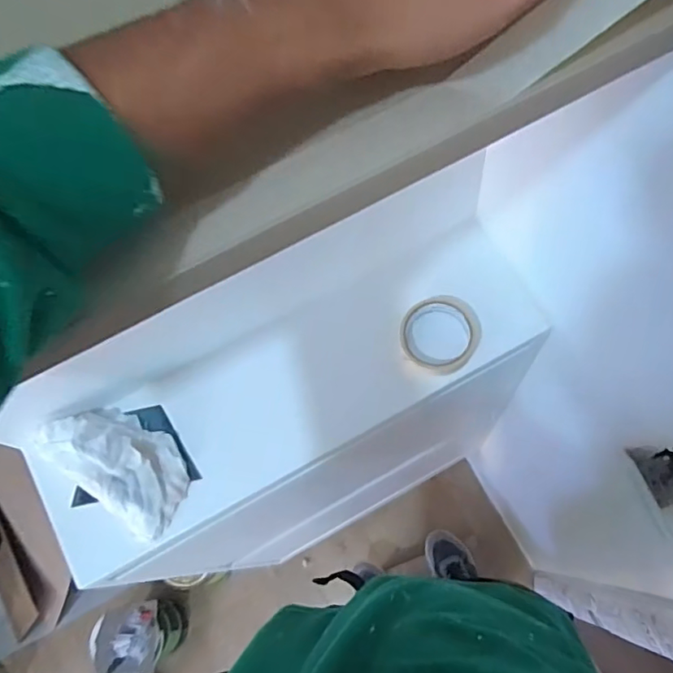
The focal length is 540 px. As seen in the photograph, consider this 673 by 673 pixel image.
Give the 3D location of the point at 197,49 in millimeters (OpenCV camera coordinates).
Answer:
(-41, -89, 196)

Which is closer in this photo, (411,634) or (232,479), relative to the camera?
(411,634)

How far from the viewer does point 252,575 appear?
161.8cm

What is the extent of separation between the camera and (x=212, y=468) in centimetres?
65.6

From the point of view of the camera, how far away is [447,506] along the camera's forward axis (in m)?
1.594

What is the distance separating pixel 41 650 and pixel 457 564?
48.98 inches

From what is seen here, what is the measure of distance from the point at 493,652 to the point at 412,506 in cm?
130.3

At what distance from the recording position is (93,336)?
0.253 meters

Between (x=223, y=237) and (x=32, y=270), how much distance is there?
0.266 feet

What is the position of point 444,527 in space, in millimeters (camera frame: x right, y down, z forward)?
(341, 601, 1599)

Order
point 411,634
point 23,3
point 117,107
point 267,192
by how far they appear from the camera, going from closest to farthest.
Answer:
point 117,107 < point 267,192 < point 23,3 < point 411,634

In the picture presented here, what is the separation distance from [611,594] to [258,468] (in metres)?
0.689

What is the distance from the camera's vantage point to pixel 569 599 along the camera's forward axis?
1.193 meters

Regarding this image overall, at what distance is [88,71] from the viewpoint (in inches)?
7.48

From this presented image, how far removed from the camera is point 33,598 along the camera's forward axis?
1586mm

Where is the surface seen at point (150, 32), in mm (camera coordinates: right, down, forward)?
(-56, -94, 199)

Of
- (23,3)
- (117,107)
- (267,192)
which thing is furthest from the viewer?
(23,3)

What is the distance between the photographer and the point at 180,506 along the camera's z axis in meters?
0.631

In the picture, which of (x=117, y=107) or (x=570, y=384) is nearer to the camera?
(x=117, y=107)

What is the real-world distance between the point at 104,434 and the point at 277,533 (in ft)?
1.360

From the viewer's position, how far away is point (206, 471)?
2.135 ft

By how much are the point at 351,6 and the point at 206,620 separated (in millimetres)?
1764

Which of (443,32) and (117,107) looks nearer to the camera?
(117,107)
